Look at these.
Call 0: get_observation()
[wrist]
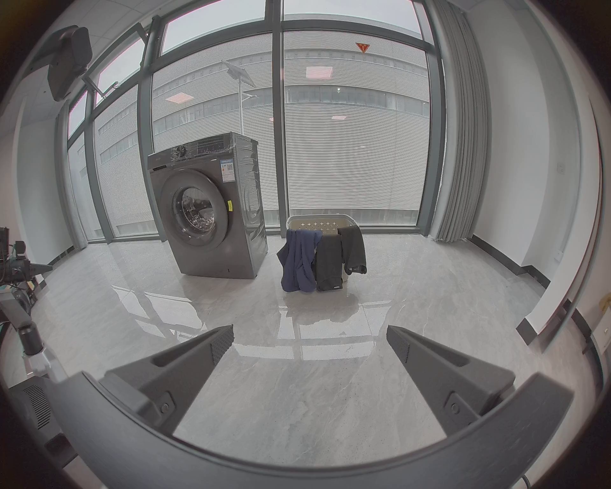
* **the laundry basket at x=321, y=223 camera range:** 40.8 inches
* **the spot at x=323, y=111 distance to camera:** 46.8 inches
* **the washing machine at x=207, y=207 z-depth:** 32.8 inches
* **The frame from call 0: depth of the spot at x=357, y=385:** 17.9 inches
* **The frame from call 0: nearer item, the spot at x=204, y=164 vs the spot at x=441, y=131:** The spot at x=204, y=164
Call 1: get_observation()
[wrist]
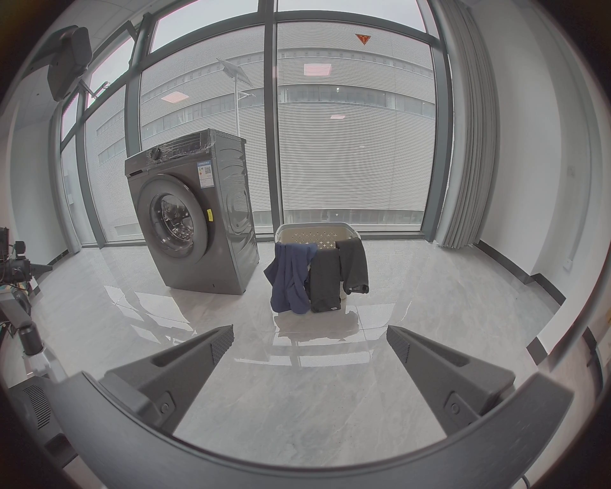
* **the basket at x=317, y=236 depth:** 36.1 inches
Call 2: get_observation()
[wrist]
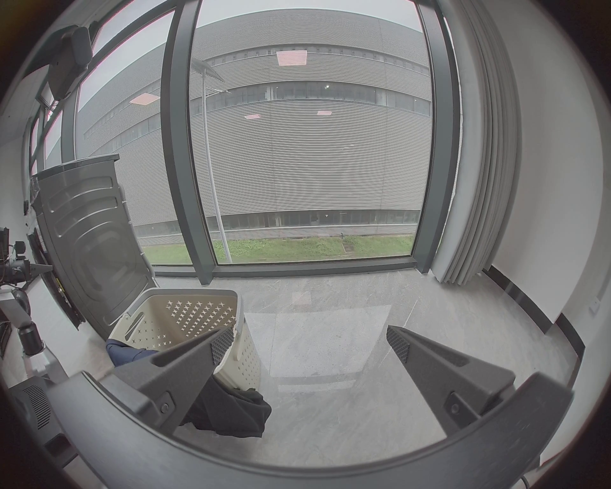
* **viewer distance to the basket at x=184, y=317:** 18.5 inches
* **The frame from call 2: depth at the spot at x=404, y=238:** 41.7 inches
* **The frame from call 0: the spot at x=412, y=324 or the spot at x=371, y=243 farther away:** The spot at x=371, y=243
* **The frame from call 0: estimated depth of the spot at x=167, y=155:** 25.6 inches
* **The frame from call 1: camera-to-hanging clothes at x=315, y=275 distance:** 27.2 inches
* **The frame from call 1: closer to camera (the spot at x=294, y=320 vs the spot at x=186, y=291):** The spot at x=294, y=320
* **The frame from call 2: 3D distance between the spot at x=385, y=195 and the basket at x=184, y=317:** 45.1 inches
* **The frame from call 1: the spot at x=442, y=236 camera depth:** 49.6 inches
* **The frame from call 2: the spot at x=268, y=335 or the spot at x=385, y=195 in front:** The spot at x=268, y=335
